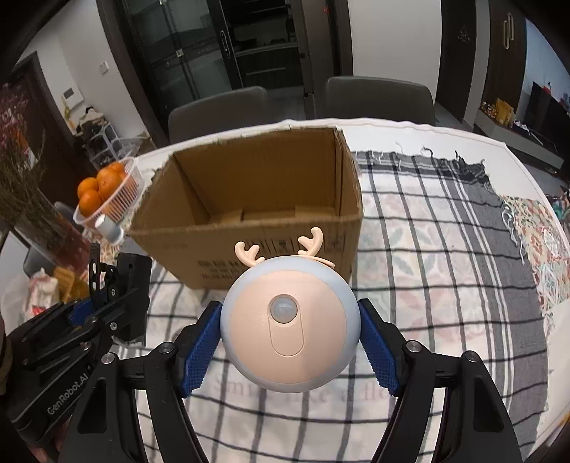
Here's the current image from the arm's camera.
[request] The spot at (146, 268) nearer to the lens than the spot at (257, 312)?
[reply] No
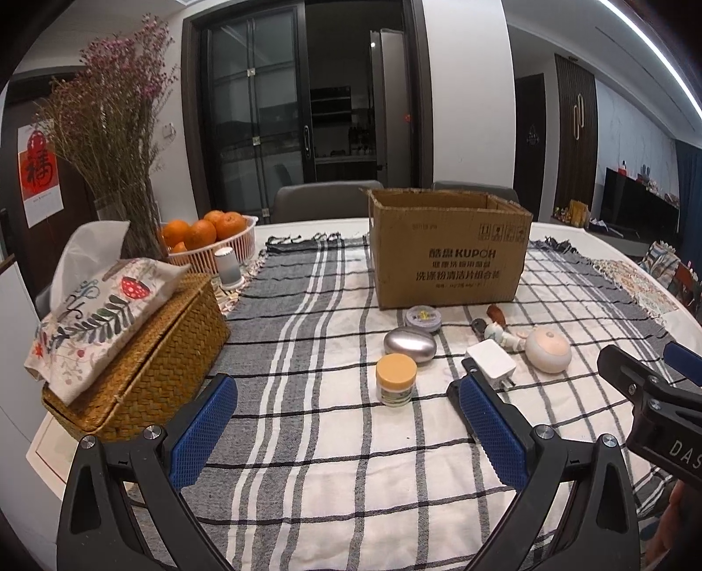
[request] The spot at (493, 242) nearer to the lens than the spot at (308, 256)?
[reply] Yes
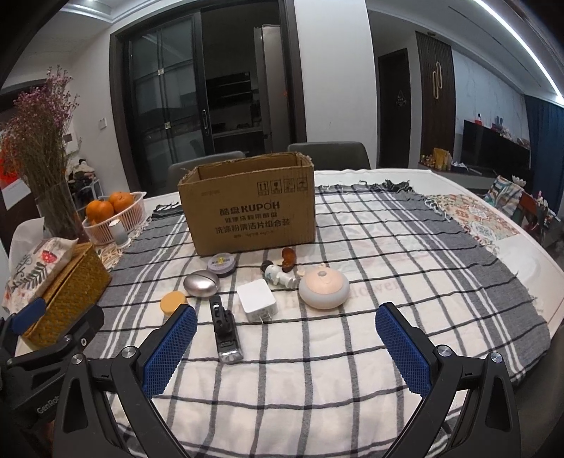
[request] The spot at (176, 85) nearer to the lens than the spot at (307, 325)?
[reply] No
